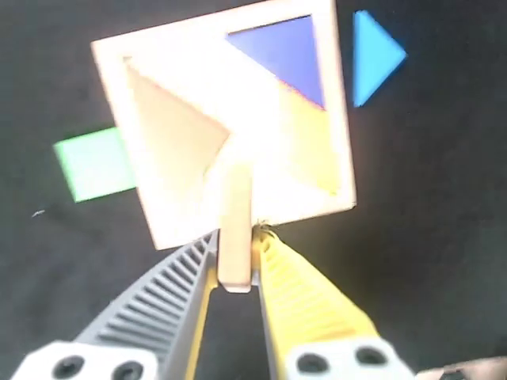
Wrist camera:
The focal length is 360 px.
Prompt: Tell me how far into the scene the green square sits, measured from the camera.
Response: 207 millimetres

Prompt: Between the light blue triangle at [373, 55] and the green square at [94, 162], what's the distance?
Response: 163 millimetres

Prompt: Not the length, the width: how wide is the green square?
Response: 39 millimetres

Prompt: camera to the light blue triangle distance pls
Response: 187 millimetres

